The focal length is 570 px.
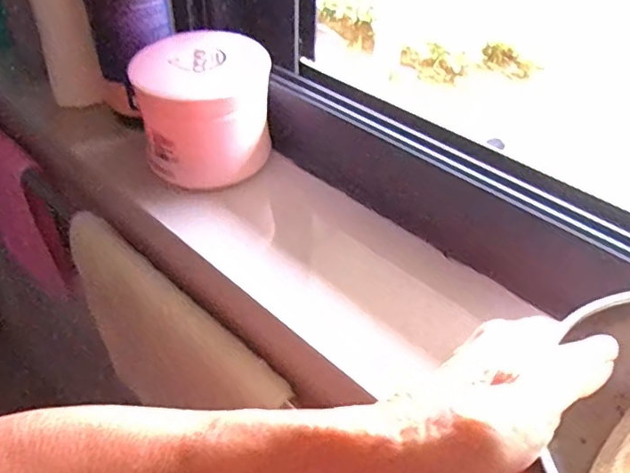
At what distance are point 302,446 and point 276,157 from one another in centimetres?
31.0

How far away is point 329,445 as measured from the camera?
0.673 feet

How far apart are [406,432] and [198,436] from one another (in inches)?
3.04

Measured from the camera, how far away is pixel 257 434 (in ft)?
0.703

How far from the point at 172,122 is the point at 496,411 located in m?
0.293

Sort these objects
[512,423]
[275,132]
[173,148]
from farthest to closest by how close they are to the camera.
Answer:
[275,132]
[173,148]
[512,423]

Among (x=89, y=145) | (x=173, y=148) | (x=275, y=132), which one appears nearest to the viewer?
(x=173, y=148)

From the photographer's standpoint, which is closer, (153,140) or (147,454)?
(147,454)

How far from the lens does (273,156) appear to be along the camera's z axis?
47.9cm

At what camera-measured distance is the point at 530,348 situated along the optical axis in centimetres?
24.9

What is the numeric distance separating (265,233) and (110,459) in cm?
31.6

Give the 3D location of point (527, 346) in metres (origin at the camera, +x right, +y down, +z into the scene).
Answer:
(0.089, 0.046, 0.249)

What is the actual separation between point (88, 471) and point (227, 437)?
5.4cm

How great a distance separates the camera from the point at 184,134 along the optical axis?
409 mm

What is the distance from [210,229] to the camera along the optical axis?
45.4 centimetres

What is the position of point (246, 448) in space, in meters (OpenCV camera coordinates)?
(-0.026, 0.078, 0.212)

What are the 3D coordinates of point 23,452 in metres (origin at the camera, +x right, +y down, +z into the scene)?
(-0.111, 0.082, 0.214)

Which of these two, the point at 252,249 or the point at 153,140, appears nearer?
the point at 153,140

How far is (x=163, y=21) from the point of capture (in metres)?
0.444

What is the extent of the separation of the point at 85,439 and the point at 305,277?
0.315 m

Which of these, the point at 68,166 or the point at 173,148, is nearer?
the point at 173,148

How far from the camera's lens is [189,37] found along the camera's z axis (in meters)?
0.443

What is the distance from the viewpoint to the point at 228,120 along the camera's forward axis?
40.2 cm
